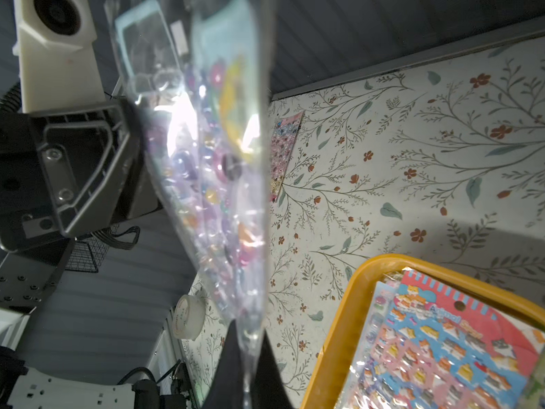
Euclidean the point at (416, 351)–the point at (369, 276) (centimetres)	7.0
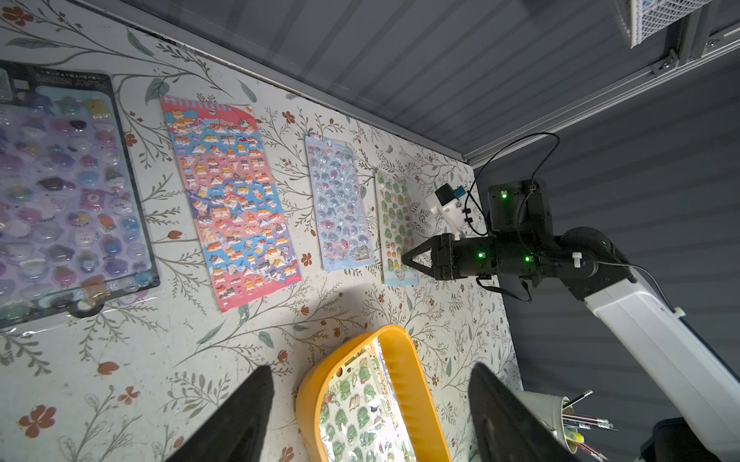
Euclidean the point at (168, 227)–the point at (216, 146) (centimetres)	10.0
